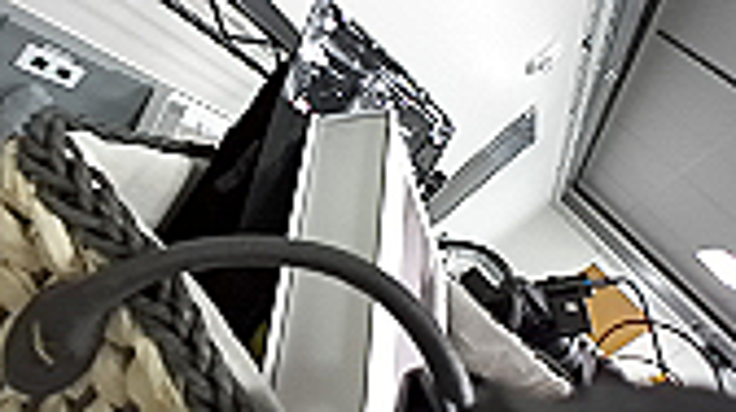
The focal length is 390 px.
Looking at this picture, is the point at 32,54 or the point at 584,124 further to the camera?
the point at 584,124

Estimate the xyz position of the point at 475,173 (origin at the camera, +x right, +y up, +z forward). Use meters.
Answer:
(0.522, 0.203, 1.819)

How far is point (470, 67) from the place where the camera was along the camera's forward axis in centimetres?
109.8

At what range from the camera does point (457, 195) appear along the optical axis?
1932mm

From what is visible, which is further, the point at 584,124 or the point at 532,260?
the point at 532,260

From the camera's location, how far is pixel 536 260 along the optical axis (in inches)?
136.33

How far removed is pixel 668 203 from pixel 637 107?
0.842m

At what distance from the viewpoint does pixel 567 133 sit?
2154 mm

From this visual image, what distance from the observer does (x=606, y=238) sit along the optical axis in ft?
11.144

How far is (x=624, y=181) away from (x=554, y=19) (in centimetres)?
219.2

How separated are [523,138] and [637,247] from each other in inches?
89.56

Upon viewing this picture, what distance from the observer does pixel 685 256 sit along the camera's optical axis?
9.331 ft

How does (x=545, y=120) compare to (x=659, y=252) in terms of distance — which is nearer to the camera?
(x=545, y=120)

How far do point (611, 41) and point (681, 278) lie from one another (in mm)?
2691

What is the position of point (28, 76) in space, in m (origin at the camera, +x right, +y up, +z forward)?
(-0.421, 0.177, 0.491)

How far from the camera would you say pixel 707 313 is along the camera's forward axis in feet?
9.834

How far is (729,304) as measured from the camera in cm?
281.7
